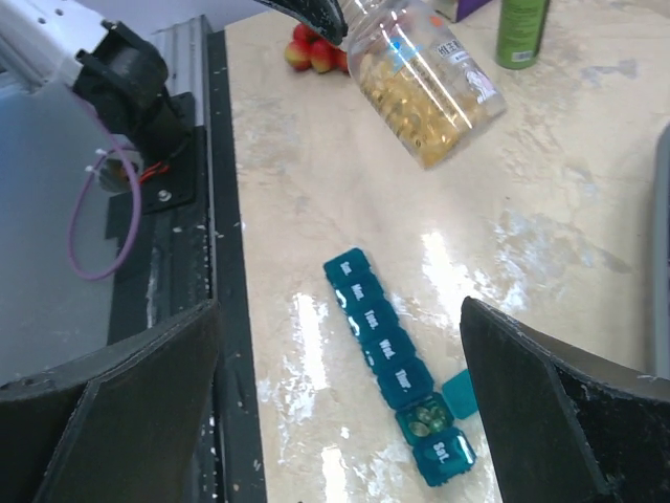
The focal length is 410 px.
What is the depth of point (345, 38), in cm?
20.2
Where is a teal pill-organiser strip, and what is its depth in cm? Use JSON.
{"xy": [443, 453], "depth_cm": 28.8}
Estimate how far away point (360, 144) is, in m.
0.477
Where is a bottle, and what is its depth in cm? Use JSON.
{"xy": [410, 67], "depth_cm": 18.9}
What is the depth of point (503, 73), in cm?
48.1
